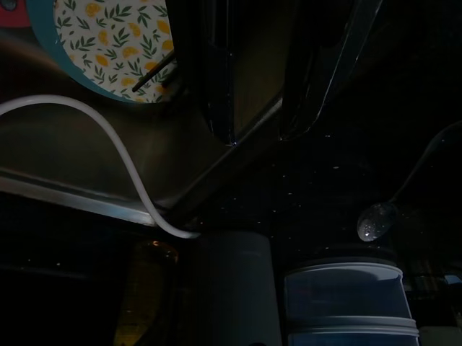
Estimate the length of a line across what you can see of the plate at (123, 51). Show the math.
Physical size ~ 15.9 cm
Edge pixels: (49, 51), (169, 51)
Size in the image = 169 - 49 = 120 px
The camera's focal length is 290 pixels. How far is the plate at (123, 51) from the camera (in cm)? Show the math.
Distance = focal length * physical size / size in the image = 290 * 15.9 / 120 = 38.4 cm
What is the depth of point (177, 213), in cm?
41.0
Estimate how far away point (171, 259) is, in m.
0.47
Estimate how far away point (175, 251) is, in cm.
46.9
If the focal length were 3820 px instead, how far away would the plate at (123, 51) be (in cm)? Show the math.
Distance = focal length * physical size / size in the image = 3820 * 15.9 / 120 = 506.1 cm
